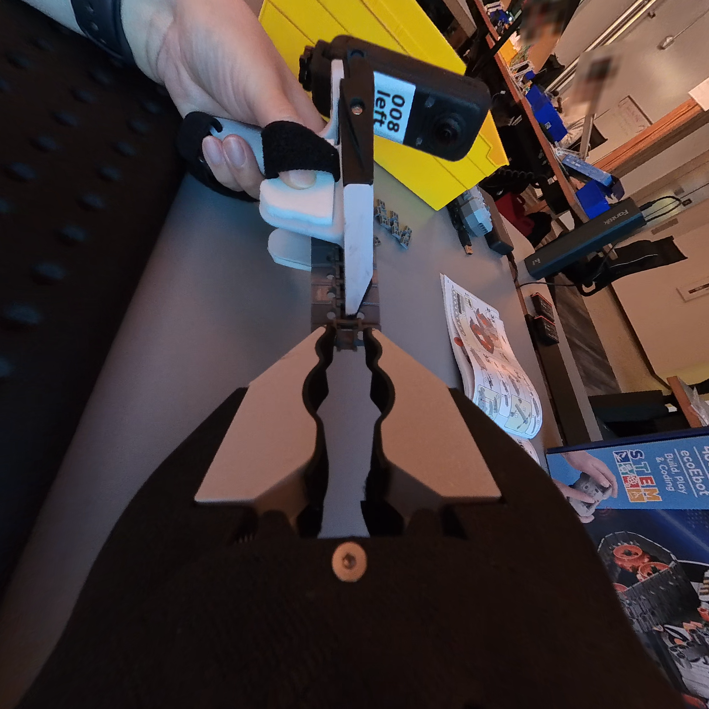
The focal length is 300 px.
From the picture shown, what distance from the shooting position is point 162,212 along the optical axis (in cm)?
17.1

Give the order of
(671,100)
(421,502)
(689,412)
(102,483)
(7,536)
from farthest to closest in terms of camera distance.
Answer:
(671,100) > (689,412) > (102,483) > (7,536) > (421,502)

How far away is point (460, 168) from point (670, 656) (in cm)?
50.8

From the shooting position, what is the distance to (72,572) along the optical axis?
4.29 inches

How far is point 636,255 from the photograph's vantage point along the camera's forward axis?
7.849ft

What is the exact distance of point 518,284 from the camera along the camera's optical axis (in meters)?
0.546

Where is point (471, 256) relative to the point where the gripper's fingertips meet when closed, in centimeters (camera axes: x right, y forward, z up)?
(18.3, 30.6, 13.9)

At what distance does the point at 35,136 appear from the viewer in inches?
5.31

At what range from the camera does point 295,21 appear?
26.5 centimetres

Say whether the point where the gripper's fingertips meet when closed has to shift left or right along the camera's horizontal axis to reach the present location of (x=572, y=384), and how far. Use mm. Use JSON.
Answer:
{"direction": "right", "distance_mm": 388}

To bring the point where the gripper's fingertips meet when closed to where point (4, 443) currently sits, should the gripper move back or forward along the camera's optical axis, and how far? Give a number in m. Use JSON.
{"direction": "back", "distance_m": 0.056}

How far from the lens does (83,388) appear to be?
122mm

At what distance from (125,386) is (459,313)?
12.92 inches

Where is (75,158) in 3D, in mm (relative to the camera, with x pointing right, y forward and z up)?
(-133, 142, 93)

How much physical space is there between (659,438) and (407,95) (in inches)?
14.72

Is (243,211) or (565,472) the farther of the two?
(565,472)

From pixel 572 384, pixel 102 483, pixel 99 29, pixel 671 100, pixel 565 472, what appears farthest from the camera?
pixel 671 100

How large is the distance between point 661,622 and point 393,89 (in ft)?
1.507

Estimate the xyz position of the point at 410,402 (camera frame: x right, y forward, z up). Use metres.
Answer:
(0.017, 0.089, -0.014)

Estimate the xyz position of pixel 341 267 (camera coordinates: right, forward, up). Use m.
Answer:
(-0.008, 0.169, 0.049)

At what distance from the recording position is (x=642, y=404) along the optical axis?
1304 millimetres

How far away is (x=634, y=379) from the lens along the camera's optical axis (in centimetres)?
447.5

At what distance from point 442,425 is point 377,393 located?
0.107ft

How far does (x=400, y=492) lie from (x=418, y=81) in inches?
9.26

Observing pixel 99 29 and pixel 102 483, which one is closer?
pixel 102 483

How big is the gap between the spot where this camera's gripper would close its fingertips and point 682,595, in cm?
35.4

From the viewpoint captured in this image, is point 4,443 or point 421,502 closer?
point 421,502
